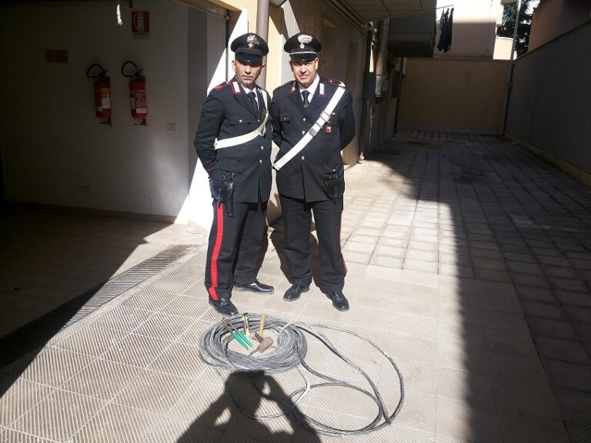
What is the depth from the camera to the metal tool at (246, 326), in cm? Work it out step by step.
Edges: (246, 312), (247, 337)
Actual size across the line of sight ~ 16.0 cm
Apparent size = sqrt((247 - 246)**2 + (337 - 312)**2) = 25 px
Focal length ~ 490 px
Distance from the camera = focal length * actual size / apparent size = 490 * 16.0 / 25 = 313.6 cm
